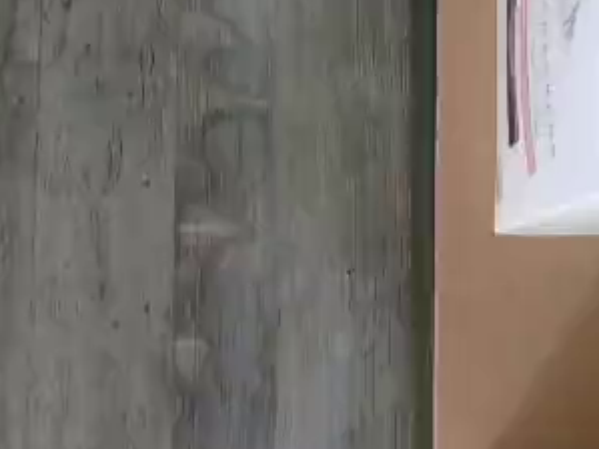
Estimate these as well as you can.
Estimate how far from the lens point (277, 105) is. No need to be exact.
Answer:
about 475 mm
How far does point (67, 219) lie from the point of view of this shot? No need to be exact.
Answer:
about 473 mm
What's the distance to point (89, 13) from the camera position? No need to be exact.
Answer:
about 477 mm
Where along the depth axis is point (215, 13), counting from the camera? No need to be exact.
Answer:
about 476 mm
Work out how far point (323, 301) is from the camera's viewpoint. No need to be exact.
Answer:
about 474 mm
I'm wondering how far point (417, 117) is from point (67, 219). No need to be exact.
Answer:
about 144 mm
